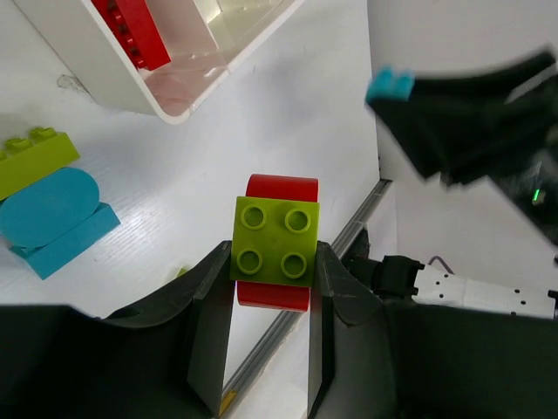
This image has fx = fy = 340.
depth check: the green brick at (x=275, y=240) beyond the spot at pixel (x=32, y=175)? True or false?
False.
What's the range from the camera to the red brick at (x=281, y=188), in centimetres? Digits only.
15.0
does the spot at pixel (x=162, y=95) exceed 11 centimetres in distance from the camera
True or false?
True.
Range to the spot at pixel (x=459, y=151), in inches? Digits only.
10.1
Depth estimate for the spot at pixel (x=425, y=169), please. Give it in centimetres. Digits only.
27.8
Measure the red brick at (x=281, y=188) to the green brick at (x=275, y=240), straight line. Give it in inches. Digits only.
1.2
